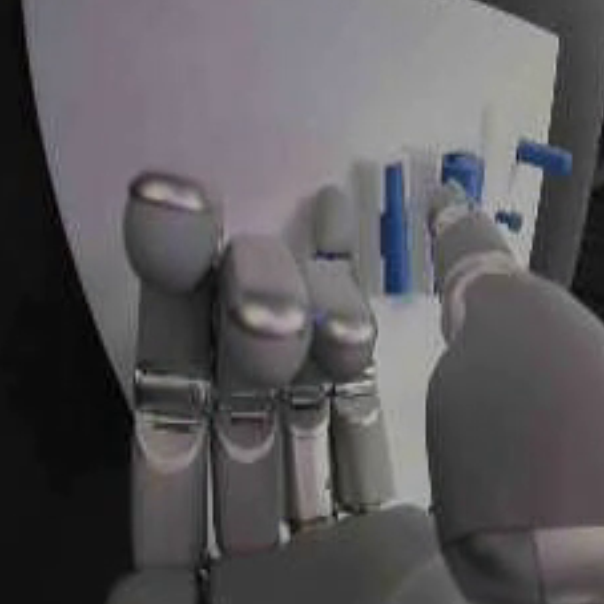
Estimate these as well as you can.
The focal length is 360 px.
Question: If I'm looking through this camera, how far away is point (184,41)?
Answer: 9.8cm

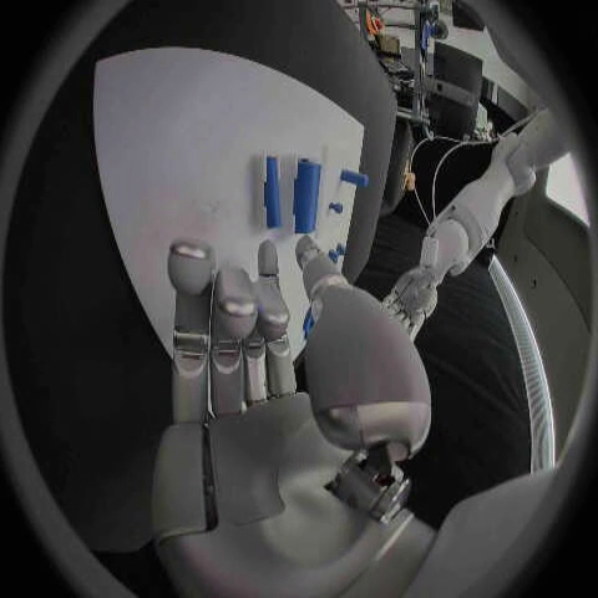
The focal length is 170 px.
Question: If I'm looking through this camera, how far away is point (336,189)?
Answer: 24.2cm

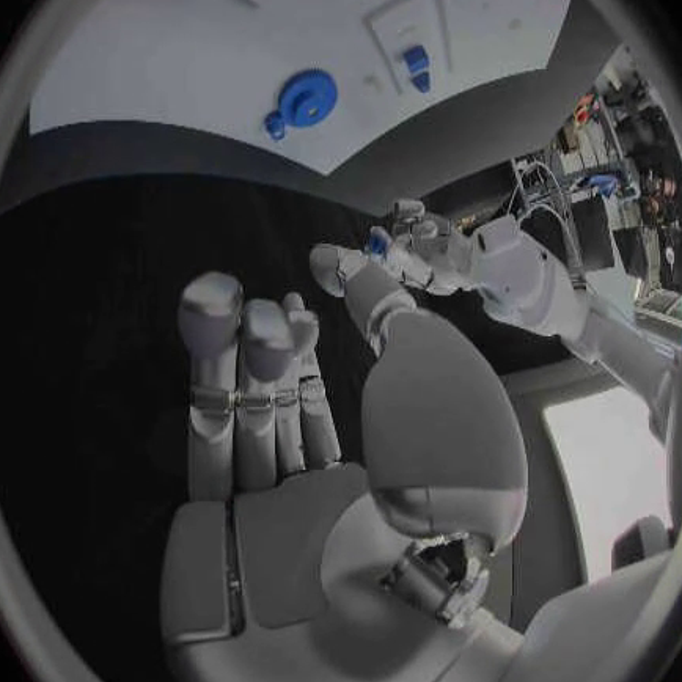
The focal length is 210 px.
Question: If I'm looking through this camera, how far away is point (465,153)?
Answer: 37.4cm

